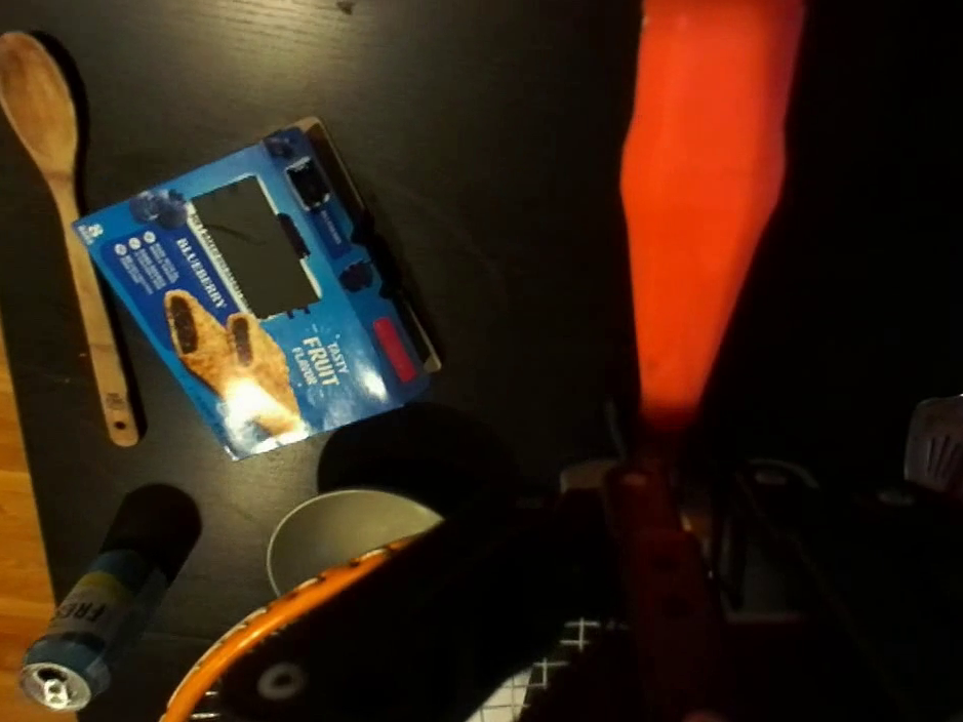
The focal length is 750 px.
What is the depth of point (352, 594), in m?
0.10
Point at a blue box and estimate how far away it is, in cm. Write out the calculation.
Pixel: (267, 290)
Opposite edges: (196, 169), (322, 431)
Apparent span = √((322 − 196)² + (431 − 169)²) = 291 px
True span ≈ 19.6 cm
Distance from the camera = focal length × true span / apparent span = 750 × 19.6 / 291 = 50.5 cm
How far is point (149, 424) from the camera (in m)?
0.60
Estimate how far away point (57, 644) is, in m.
0.57
